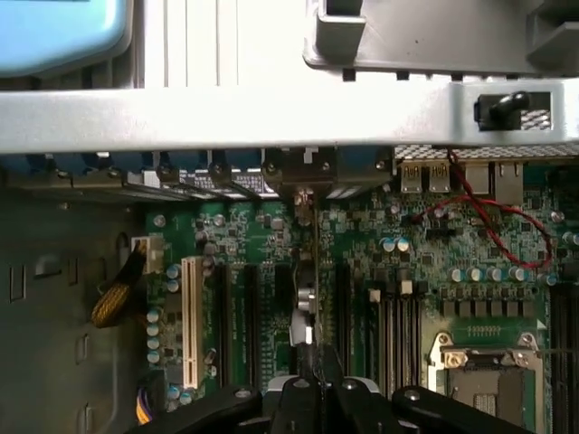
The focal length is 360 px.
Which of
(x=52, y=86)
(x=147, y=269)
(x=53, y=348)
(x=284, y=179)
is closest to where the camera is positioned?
(x=284, y=179)

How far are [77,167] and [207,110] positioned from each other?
0.214ft

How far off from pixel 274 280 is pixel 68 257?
12.4 centimetres

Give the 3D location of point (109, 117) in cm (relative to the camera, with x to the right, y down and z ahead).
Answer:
(-4.8, -2.8, 9.5)

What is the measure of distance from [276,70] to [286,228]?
0.390 ft

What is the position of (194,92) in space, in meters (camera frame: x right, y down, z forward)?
(-0.025, -0.034, 0.094)

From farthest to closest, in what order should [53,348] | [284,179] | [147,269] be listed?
[147,269] → [53,348] → [284,179]

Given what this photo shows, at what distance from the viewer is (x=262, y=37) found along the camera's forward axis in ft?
0.870

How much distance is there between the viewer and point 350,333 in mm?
243

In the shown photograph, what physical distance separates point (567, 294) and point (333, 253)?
0.158m

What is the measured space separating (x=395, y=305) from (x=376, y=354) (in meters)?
0.037

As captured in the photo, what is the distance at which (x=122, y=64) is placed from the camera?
26.3 centimetres

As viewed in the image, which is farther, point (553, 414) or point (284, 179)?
point (553, 414)

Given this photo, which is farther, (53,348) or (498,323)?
(498,323)

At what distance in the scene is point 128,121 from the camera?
0.312 ft

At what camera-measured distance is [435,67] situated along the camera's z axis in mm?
256

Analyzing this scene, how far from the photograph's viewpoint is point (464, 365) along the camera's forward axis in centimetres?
23.7

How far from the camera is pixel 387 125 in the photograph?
0.093 m

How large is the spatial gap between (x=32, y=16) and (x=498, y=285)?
0.356 metres

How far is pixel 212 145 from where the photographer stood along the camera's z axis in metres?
0.095

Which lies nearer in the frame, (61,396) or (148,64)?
(61,396)

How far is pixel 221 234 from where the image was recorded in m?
0.247

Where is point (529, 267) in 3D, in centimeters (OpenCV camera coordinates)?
(16.3, 3.1, 23.8)
